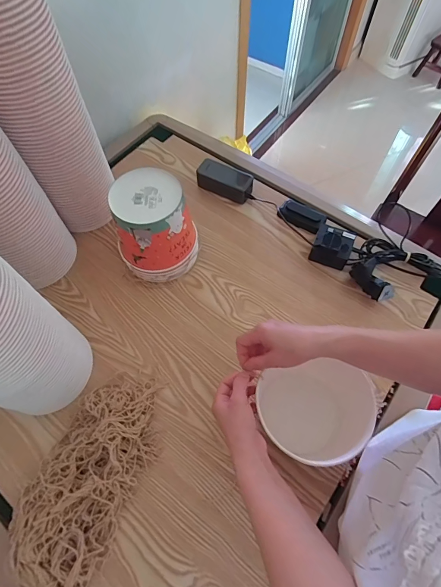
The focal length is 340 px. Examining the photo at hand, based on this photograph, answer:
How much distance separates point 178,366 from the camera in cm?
63.9

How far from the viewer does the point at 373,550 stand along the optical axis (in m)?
0.343

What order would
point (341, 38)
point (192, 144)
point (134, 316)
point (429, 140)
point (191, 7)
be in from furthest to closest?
point (341, 38)
point (191, 7)
point (429, 140)
point (192, 144)
point (134, 316)

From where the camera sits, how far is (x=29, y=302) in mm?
467

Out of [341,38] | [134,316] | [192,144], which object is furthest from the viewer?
[341,38]

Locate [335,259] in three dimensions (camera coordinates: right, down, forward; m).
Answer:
(0.234, -0.070, 0.698)

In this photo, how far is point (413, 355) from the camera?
41.1 centimetres

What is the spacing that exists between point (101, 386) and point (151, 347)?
0.365 feet

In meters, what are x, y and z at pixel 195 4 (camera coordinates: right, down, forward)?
(-0.088, -1.014, 1.174)

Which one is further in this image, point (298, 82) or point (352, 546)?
point (298, 82)

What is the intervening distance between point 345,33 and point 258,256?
7.421ft

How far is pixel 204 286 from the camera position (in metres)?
0.712

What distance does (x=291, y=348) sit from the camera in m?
0.432

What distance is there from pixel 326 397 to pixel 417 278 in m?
0.317

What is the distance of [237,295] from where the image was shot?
0.702 m

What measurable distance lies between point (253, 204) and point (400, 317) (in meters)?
0.400

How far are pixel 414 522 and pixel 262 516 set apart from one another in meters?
0.152

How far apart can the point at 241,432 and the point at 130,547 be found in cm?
27.8

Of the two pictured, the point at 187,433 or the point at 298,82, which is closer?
the point at 187,433

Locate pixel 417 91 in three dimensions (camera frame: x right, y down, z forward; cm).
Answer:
(129.6, -133.5, 223.6)

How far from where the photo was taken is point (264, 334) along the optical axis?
45.1cm

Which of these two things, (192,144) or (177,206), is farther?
(192,144)

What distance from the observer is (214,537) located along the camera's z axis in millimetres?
522
